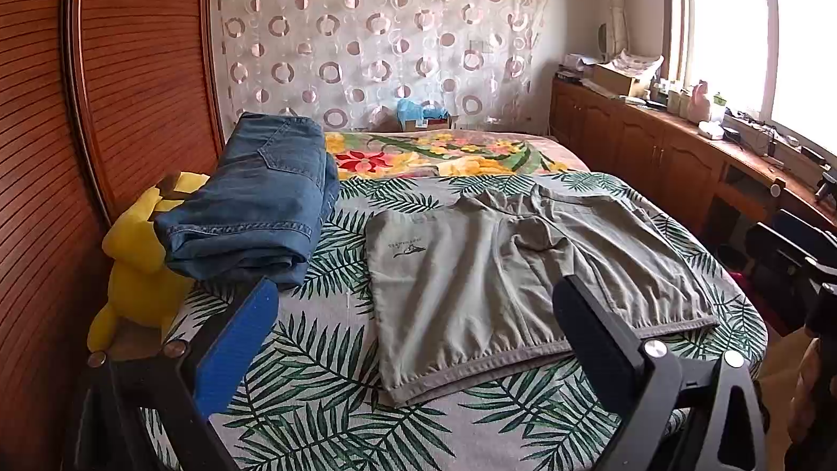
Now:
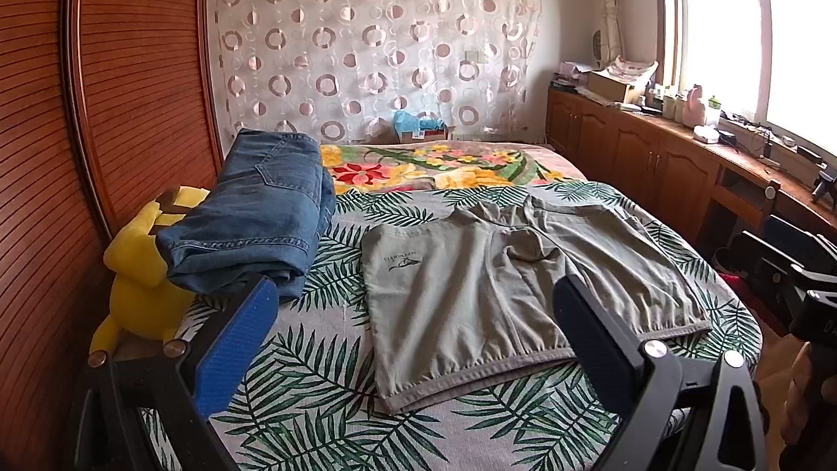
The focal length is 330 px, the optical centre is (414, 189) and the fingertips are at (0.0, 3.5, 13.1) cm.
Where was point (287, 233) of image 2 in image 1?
[289, 218]
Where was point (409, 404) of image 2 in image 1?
[415, 396]
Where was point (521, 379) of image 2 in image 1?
[530, 371]
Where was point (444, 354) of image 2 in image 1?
[451, 345]
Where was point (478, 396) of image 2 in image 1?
[485, 389]
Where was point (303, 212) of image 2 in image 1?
[306, 195]
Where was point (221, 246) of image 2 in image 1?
[221, 231]
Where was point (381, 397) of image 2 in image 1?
[386, 389]
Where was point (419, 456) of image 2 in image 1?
[424, 451]
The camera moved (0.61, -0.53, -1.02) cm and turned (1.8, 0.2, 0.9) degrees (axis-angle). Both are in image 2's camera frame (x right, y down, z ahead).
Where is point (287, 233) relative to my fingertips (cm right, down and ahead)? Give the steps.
In image 1: (289, 218)
Lens distortion: small
With the camera's turn undone = (289, 218) rotated by (-1.8, -0.2, -0.9) degrees = (288, 231)
Shift in y = 231 - 233 = -2 px, too small to triangulate
Depth by eye ≈ 32.6 cm
Right of the camera ≈ -13.3 cm
Down from the camera ≈ 4.7 cm
From the fingertips = (right, down, depth) - fingertips = (-13.3, 4.7, 32.6) - (0.0, 3.5, 13.1) = (-13.3, 1.2, 19.5) cm
If I closed now, would that point be between the fingertips? no
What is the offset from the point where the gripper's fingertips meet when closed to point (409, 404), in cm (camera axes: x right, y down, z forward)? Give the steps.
In image 1: (415, 396)
Lens distortion: too large to triangulate
Depth by eye ≈ 21.9 cm
Right of the camera ≈ -0.4 cm
Down from the camera ≈ 16.9 cm
From the fingertips = (right, down, depth) - fingertips = (-0.4, 16.9, 21.9) - (0.0, 3.5, 13.1) = (-0.4, 13.4, 8.8) cm
If I closed now, would that point be between the fingertips? no
